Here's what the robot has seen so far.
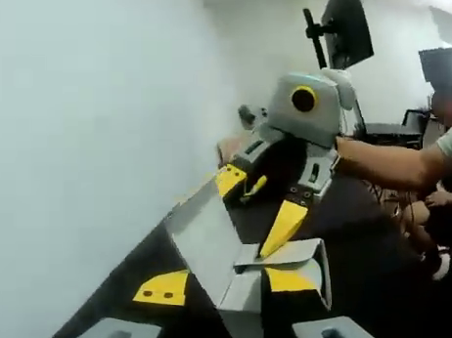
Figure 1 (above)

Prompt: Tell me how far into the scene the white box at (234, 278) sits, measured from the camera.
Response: The depth of the white box at (234, 278) is 12.2 centimeters.

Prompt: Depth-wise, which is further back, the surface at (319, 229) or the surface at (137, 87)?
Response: Of the surface at (319, 229) and the surface at (137, 87), the one farther from the camera is the surface at (137, 87).

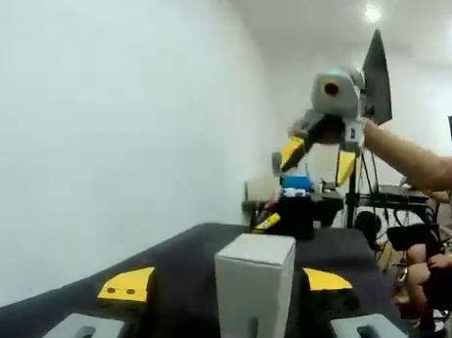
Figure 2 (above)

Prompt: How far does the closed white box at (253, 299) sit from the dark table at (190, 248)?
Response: Straight-line distance, the dark table at (190, 248) to the closed white box at (253, 299): 48.9 centimeters.

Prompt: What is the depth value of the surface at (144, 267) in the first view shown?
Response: The depth at the surface at (144, 267) in the first view shown is 43.2 centimeters.

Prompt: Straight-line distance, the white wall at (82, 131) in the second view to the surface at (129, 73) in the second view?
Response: Going straight from the white wall at (82, 131) in the second view to the surface at (129, 73) in the second view covers 26.3 centimeters.

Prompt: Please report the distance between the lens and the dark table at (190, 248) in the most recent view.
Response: Looking through the camera, the dark table at (190, 248) in the most recent view is about 61.5 centimeters away.

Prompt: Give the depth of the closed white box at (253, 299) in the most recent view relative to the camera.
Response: From the lens, the closed white box at (253, 299) in the most recent view is about 16.5 centimeters away.

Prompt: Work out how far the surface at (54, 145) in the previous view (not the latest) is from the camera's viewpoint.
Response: The surface at (54, 145) in the previous view (not the latest) has a depth from the camera of 35.0 centimeters.

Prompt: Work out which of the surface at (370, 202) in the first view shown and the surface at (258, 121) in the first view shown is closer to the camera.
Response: Of the surface at (370, 202) in the first view shown and the surface at (258, 121) in the first view shown, the shallower in depth is the surface at (370, 202) in the first view shown.

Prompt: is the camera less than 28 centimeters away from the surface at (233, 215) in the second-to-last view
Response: No.

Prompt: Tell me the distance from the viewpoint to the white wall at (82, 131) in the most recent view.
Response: The white wall at (82, 131) in the most recent view has a depth from the camera of 42.8 centimeters.

